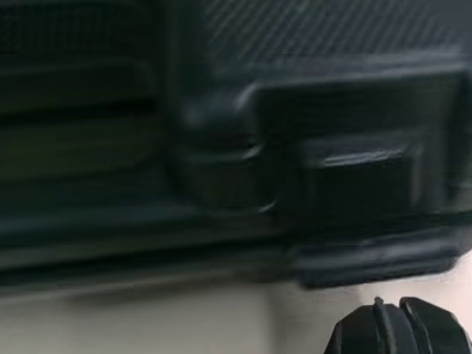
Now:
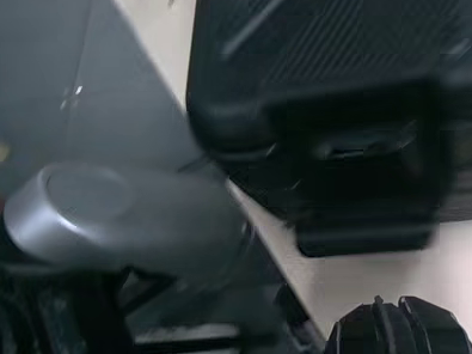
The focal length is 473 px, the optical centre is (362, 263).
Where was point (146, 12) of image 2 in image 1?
out of view
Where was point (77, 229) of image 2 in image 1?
out of view
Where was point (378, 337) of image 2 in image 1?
on the gripper
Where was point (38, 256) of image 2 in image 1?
out of view
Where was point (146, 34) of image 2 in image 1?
out of view
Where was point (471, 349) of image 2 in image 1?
on the gripper
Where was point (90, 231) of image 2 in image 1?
out of view
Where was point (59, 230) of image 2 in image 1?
out of view
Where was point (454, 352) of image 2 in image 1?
on the gripper
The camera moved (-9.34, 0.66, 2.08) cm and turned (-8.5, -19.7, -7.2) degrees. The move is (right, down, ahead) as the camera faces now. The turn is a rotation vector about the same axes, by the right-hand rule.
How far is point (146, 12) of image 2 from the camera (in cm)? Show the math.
In image 1: out of view, so can't triangulate
Depth ≈ 18.9 cm
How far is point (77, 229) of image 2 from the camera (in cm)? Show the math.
In image 1: out of view, so can't triangulate
Depth ≈ 32.7 cm
